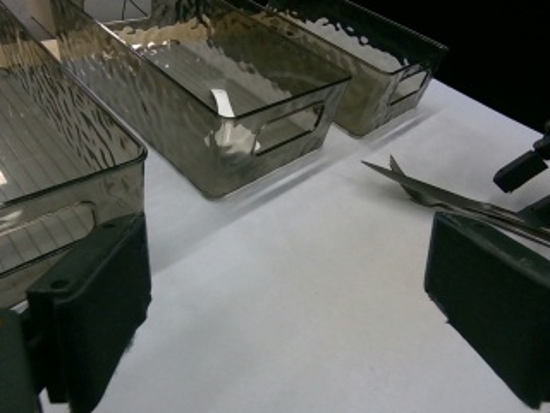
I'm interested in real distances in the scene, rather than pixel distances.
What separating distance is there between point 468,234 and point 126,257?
0.077m

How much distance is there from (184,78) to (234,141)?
0.654ft

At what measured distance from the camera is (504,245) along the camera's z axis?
0.262 feet

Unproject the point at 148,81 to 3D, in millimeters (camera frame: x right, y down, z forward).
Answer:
(-96, -95, 279)

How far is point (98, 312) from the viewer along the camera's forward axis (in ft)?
0.225

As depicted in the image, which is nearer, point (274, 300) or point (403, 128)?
point (274, 300)

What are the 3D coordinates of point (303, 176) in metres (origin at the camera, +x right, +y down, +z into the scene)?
(0.025, -0.027, 0.341)

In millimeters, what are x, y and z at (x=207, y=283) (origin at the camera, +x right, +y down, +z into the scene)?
(-44, 49, 240)

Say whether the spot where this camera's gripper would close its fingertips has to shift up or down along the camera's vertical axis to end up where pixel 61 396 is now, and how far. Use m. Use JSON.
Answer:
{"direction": "down", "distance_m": 0.028}

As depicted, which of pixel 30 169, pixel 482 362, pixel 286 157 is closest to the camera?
pixel 482 362

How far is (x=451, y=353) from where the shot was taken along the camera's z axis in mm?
247

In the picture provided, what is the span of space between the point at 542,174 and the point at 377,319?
1.066ft

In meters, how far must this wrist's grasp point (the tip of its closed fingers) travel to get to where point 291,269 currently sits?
0.155

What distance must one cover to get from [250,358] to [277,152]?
6.62 inches

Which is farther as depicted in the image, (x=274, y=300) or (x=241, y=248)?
(x=241, y=248)

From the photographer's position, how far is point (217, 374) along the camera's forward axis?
0.201m

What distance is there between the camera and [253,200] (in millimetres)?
304

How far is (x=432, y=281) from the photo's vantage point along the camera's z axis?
0.097 m

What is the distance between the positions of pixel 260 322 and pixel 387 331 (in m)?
0.085

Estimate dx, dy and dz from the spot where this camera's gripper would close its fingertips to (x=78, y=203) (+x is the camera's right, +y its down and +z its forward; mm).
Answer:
(-103, -9, 68)

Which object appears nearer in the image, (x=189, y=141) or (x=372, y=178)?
(x=189, y=141)

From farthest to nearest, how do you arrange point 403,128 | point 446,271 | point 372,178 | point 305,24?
1. point 305,24
2. point 403,128
3. point 372,178
4. point 446,271

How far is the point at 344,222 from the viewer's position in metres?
0.310

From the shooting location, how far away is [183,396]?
189 millimetres

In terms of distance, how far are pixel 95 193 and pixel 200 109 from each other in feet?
0.312

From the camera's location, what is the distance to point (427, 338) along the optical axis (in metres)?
0.250

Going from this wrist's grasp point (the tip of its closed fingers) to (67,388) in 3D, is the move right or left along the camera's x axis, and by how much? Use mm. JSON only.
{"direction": "left", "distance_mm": 42}
